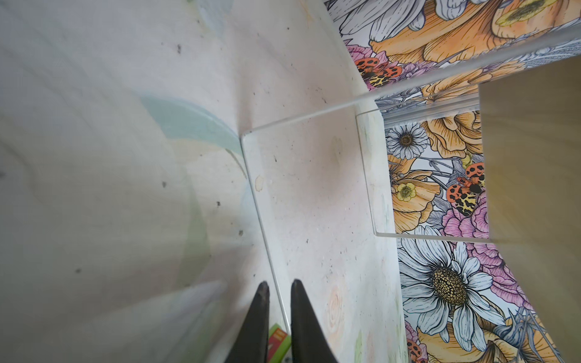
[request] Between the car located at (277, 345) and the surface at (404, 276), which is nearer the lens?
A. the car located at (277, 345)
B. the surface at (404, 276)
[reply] A.
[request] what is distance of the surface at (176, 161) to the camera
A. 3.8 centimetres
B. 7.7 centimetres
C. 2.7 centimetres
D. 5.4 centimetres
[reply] B.
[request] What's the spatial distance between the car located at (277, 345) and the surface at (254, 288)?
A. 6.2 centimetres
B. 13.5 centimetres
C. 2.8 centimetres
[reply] C.
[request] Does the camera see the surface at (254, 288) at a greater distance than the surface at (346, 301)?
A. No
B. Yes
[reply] A.
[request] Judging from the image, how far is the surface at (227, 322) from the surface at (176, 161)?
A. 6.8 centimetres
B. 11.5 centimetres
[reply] A.
